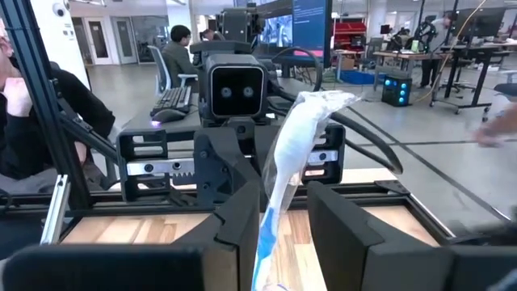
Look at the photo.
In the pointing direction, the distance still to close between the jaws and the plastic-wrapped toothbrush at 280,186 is 1.8 centimetres.
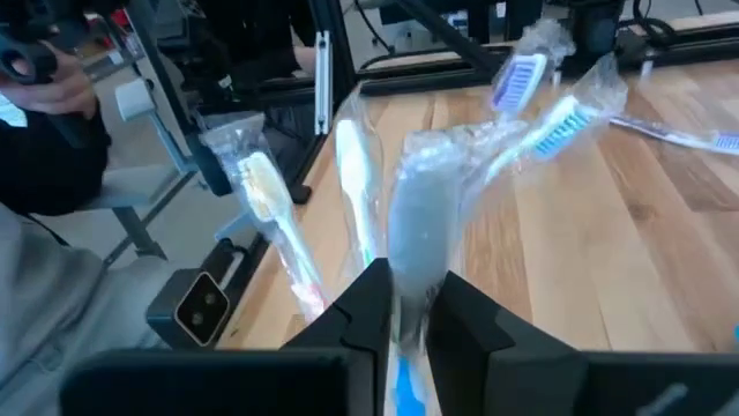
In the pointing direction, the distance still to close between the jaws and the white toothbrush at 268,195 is 5.9 centimetres.
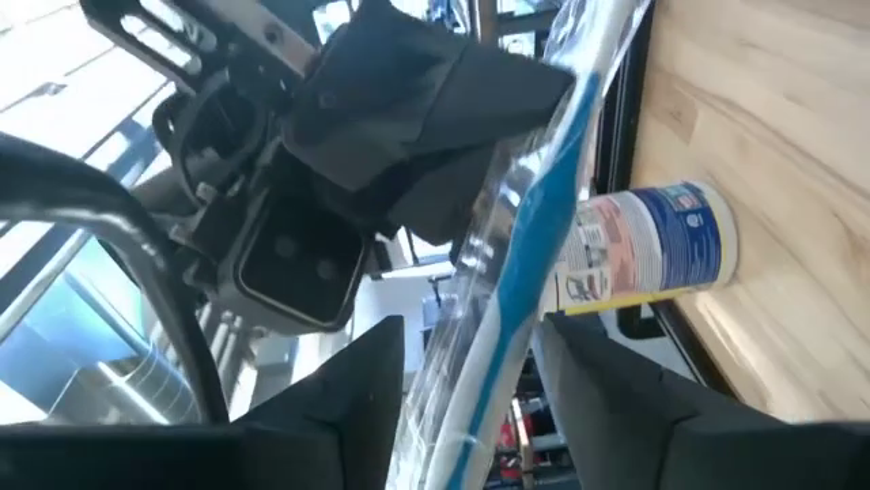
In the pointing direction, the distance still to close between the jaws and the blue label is 27.7 centimetres.
